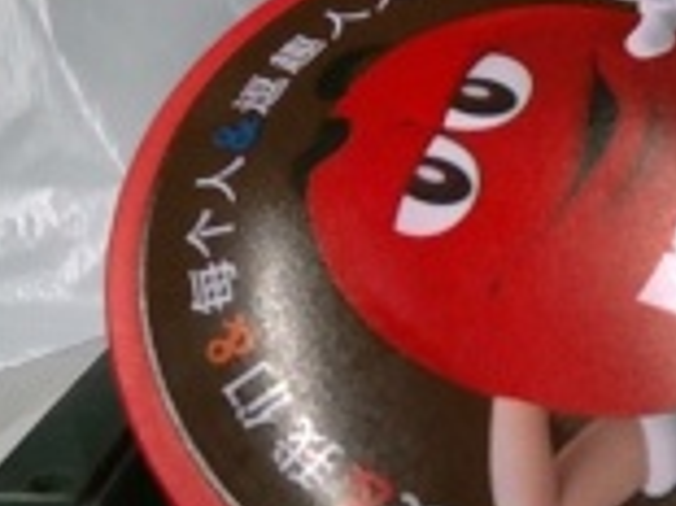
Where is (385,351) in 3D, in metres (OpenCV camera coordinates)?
(0.003, 0.007, 0.063)

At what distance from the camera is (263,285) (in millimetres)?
66

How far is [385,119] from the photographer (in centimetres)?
7.3

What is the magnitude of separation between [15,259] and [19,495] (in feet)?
0.598

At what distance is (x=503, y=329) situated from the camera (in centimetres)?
6.3

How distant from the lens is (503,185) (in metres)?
0.069

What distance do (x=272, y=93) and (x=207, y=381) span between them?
25mm

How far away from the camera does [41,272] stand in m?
0.235

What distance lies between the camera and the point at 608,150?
70 millimetres

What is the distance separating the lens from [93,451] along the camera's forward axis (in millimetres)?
70

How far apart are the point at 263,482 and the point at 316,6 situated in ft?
0.138

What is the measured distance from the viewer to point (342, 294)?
65mm

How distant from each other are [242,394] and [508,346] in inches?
0.69

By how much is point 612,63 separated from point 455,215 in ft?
0.065

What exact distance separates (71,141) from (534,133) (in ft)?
0.671

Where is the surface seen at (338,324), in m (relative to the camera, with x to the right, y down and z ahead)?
(0.000, 0.005, 0.064)

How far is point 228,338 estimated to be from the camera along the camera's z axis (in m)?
0.064

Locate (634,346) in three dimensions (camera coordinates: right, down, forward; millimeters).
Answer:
(20, 6, 61)
